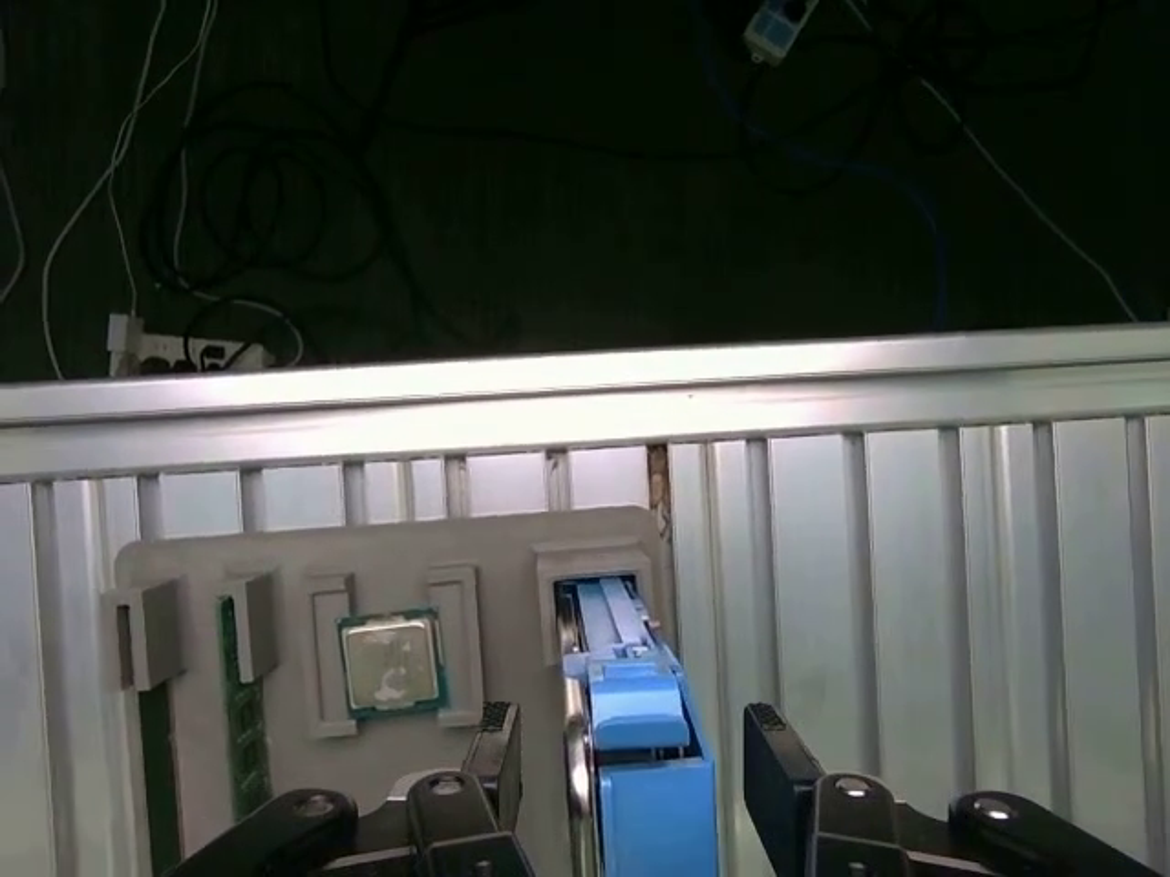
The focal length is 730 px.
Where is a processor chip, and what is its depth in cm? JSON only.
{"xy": [392, 656], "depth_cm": 26.3}
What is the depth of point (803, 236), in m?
1.13
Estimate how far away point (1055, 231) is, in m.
1.15
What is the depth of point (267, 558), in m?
0.27
